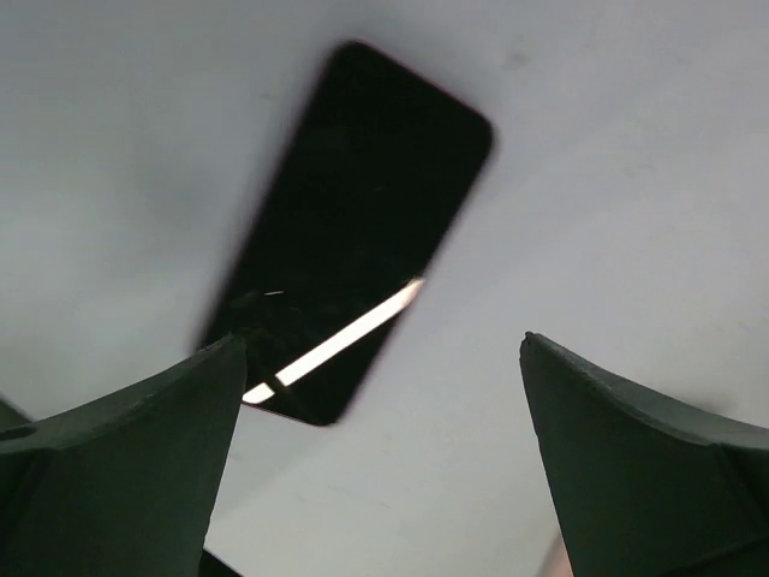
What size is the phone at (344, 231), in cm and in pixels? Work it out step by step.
Real size ≈ 14.6 cm
Edges: (256, 406), (422, 79)
Apparent size = √((422 - 256)² + (406 - 79)²) = 367 px
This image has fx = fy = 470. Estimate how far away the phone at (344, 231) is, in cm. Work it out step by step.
Depth = focal length × real size / apparent size = 470 × 14.6 / 367 = 18.7 cm
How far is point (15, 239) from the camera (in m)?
0.162
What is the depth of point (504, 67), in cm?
17.7
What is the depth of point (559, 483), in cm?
11.9
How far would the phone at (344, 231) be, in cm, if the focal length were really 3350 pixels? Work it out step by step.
Depth = focal length × real size / apparent size = 3350 × 14.6 / 367 = 133.3 cm
